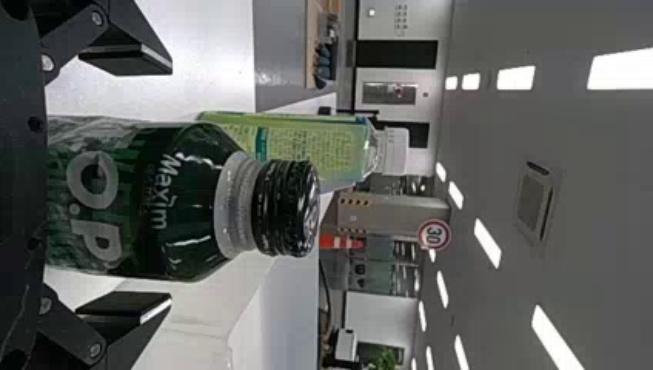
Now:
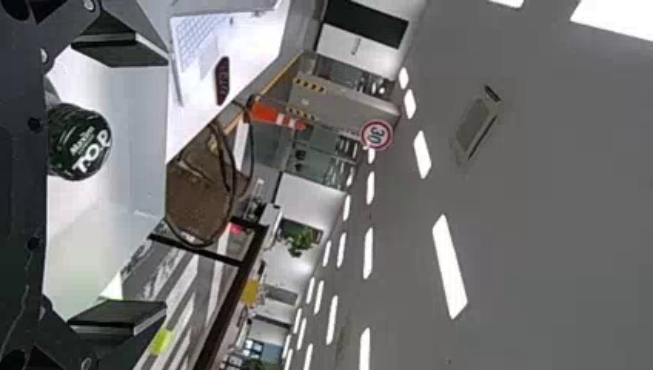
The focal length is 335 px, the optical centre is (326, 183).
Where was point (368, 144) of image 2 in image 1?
[427, 244]
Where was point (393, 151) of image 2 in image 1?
[454, 245]
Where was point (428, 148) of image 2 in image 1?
[492, 235]
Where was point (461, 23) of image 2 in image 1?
[480, 113]
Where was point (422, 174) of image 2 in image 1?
[495, 264]
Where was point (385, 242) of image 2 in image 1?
[480, 351]
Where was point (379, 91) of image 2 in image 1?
[420, 189]
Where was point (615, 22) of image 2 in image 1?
[635, 81]
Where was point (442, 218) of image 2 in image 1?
[538, 309]
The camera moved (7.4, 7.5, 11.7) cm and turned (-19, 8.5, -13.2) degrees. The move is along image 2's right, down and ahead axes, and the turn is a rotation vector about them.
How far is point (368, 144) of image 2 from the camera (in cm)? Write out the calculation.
In image 1: (427, 244)
Lens distortion: small
Corrected for the turn = (427, 244) rotated by (19, -8.5, 13.2) degrees = (371, 147)
Parallax in x = 371 - 368 = 3 px, too small to triangulate
Depth ≈ 498.1 cm
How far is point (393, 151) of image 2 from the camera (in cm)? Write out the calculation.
In image 1: (454, 245)
Lens distortion: small
Corrected for the turn = (454, 245) rotated by (19, -8.5, 13.2) degrees = (394, 154)
Parallax in y = 154 - 151 = 3 px, too small to triangulate
Depth ≈ 802.0 cm
